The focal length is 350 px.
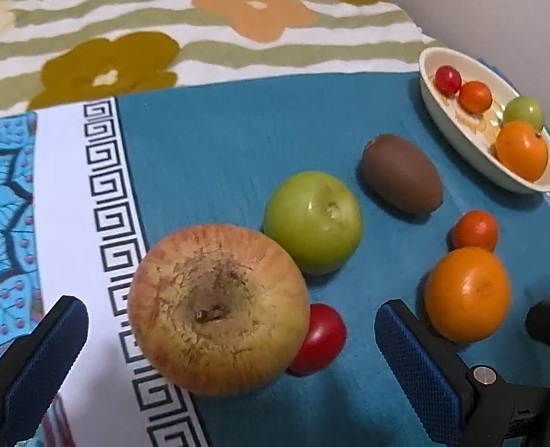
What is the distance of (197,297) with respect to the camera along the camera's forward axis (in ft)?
0.38

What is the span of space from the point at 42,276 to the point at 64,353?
9.4 centimetres

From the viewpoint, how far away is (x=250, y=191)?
21.6cm

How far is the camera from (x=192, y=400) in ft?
0.49

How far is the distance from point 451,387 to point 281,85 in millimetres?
266

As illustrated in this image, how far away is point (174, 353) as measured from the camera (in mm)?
112

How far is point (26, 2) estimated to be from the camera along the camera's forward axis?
55.2cm

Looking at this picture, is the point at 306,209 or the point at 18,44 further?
the point at 18,44

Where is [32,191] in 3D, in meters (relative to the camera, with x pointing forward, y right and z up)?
(0.176, -0.148, 0.018)

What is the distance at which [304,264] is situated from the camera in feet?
0.55

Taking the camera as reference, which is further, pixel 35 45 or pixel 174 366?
pixel 35 45

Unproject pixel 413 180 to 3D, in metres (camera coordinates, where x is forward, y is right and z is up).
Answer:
(0.212, 0.091, 0.027)

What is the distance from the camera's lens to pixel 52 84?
46.1cm

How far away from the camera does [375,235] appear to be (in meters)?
0.22

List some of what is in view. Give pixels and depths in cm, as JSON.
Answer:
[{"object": "red cherry tomato", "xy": [320, 339], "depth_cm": 15.5}, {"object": "big apple", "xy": [219, 316], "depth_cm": 11.7}]

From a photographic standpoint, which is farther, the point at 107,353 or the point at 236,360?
the point at 107,353

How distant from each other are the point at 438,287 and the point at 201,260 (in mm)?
136

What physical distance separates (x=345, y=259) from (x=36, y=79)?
1.948 ft
